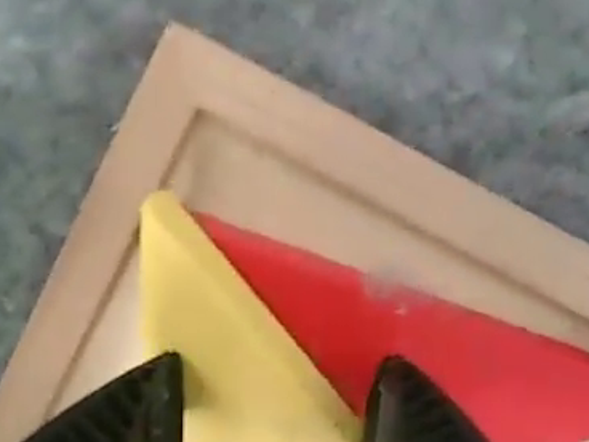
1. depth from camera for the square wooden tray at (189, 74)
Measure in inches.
The square wooden tray at (189, 74) sits about 4.5 in away.
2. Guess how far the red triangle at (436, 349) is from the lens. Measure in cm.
13.0 cm, roughly.
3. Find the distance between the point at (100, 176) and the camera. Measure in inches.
4.7 in, roughly.
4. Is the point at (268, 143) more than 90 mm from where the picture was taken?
Yes
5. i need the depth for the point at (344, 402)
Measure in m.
The depth is 0.132 m.
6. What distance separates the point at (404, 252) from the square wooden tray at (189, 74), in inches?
Straight line: 1.9 in.
